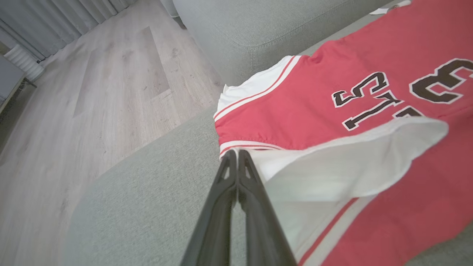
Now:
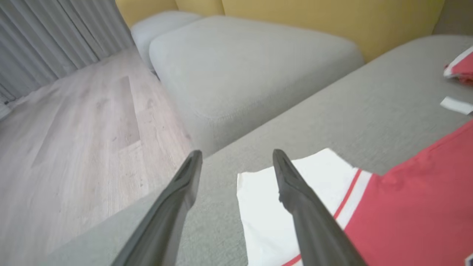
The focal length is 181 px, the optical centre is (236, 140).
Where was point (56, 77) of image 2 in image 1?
[79, 34]
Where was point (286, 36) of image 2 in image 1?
out of view
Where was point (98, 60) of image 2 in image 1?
[117, 13]
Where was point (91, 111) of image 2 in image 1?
[118, 64]
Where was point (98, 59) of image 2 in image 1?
[116, 11]
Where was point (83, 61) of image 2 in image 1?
[102, 14]
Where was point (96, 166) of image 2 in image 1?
[131, 114]
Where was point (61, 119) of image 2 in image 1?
[91, 73]
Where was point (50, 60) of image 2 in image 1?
[71, 15]
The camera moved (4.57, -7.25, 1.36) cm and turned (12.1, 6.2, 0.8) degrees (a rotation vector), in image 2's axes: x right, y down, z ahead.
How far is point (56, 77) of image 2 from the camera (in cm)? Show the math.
Match in image 1: (79, 34)
Lens distortion: too large to triangulate
Depth: about 252.9 cm
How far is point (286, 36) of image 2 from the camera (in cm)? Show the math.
Match in image 1: out of view, so can't triangulate
Depth: about 62.4 cm
